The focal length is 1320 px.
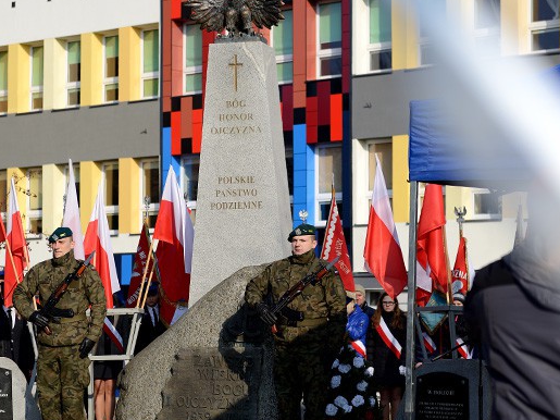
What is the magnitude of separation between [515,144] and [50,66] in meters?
31.1

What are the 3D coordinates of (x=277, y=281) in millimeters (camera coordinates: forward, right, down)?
(11655, -19, 627)

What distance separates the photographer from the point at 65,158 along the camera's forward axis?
1457 inches

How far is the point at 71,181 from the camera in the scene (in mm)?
19186

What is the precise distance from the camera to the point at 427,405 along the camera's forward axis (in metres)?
11.0

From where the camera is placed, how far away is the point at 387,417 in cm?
1404

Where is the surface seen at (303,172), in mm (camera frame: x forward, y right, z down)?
(32319, 584, -916)

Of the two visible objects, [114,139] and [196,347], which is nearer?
[196,347]

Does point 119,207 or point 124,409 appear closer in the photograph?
point 124,409

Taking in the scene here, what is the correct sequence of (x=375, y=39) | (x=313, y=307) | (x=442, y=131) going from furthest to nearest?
1. (x=375, y=39)
2. (x=313, y=307)
3. (x=442, y=131)

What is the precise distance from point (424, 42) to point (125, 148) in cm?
3031

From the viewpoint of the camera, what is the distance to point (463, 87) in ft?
21.8

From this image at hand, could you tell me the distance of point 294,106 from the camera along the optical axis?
1280 inches

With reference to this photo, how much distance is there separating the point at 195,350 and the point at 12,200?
6071 millimetres

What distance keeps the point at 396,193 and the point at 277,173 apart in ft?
53.5

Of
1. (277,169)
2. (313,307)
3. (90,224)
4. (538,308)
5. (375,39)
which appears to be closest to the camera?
(538,308)

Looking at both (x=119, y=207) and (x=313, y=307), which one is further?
(x=119, y=207)

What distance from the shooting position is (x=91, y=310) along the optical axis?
12.7 metres

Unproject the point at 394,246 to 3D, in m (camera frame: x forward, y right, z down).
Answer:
(15.96, 1.38, 0.44)

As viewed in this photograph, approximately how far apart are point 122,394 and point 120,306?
12.4ft

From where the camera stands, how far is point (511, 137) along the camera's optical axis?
23.9ft

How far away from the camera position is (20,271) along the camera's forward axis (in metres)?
17.9

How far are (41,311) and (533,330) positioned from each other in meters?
8.88
